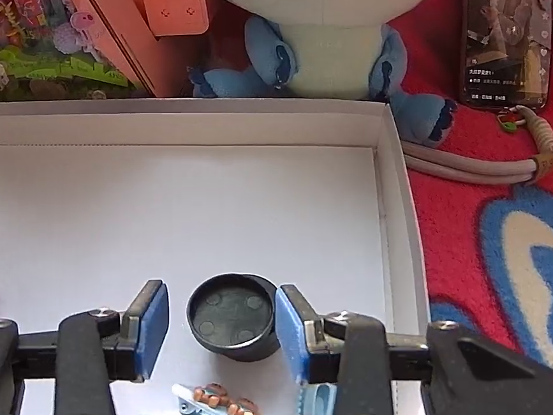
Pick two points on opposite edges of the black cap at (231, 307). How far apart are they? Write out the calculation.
Actual size ≈ 3.5 cm
Edges: (230, 273), (234, 360)
Apparent size = √((234 - 230)² + (360 - 273)²) = 87 px
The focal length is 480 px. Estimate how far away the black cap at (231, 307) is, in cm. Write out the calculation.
Depth = focal length × actual size / apparent size = 480 × 3.5 / 87 = 19.3 cm
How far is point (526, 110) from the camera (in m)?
0.28
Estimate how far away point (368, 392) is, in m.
0.07
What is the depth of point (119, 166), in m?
0.28
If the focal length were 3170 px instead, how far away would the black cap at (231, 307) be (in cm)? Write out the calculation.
Depth = focal length × actual size / apparent size = 3170 × 3.5 / 87 = 127.5 cm
